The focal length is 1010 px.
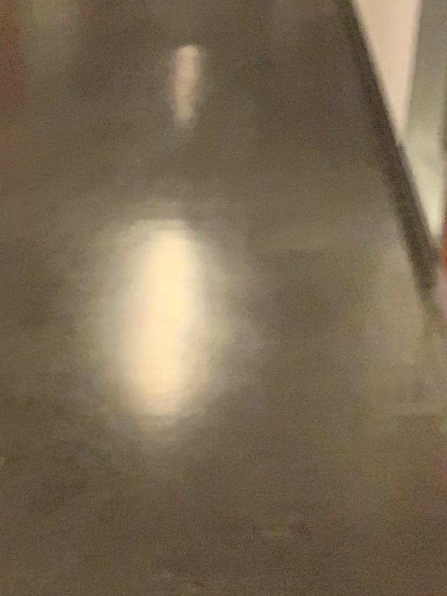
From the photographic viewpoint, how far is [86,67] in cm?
322

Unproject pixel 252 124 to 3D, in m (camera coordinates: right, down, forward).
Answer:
(0.08, -0.50, 2.90)

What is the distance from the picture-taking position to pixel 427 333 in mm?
2090

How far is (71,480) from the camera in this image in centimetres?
179

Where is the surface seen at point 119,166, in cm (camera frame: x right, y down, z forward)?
(-28, -35, 269)

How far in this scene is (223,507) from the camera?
1.74 meters

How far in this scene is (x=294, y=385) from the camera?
200cm

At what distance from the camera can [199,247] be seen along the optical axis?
2.38m

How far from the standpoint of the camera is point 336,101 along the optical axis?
3.03m

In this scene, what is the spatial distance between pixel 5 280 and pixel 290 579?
0.99 metres

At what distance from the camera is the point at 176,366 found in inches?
80.1

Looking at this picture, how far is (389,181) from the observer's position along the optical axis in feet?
8.58

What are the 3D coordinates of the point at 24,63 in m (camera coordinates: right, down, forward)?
(-0.65, -0.77, 3.25)
